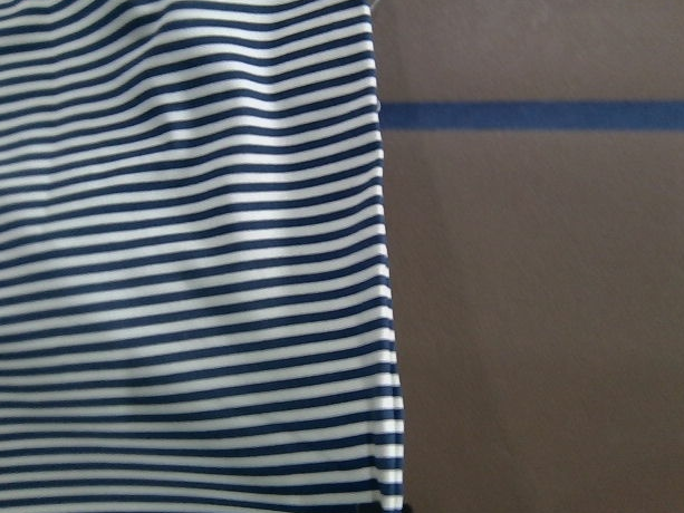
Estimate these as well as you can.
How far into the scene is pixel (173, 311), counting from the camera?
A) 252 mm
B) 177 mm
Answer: B) 177 mm
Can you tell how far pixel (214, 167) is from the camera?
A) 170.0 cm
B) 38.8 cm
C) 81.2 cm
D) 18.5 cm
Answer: D) 18.5 cm
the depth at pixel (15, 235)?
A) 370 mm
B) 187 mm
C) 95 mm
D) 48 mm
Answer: B) 187 mm
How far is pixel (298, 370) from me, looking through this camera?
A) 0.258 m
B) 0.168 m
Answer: B) 0.168 m
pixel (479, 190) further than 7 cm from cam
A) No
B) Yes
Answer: B) Yes
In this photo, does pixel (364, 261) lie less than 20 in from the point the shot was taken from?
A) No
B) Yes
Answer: B) Yes
